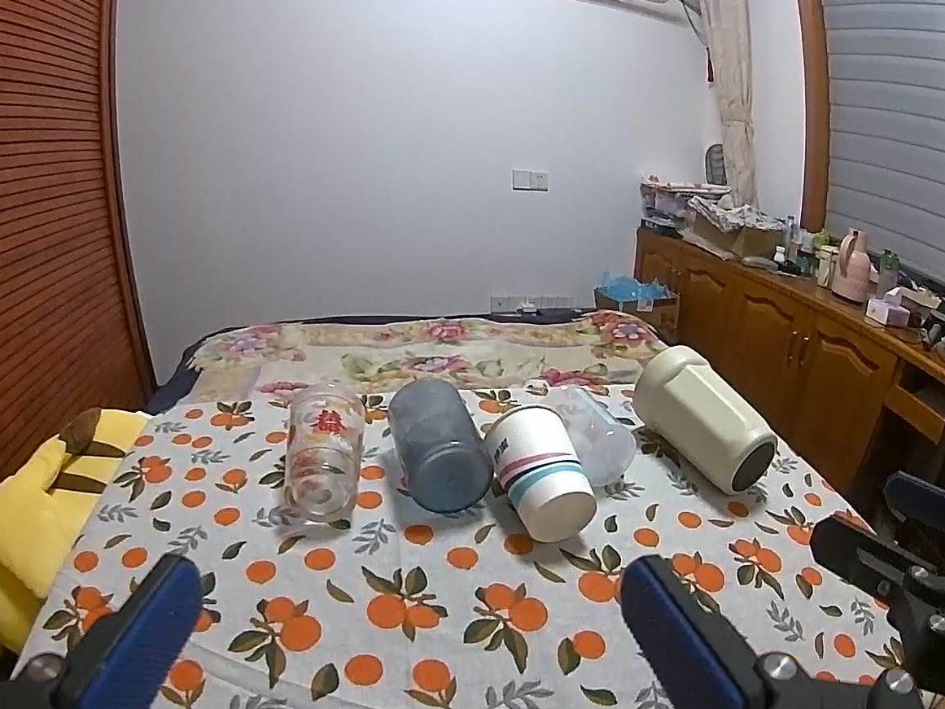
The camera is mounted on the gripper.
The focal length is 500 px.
[request] If we keep only the pixel columns to the right of the cream mug's center, is the yellow plush toy's center kept?
[reply] no
[request] If a curtain were drawn across the photo starting from the left edge, would the cream mug be hidden before the centre is?
[reply] no
[request] Viewed in portrait after a clockwise quarter-turn, does the yellow plush toy lie toward the bottom or top?
[reply] top
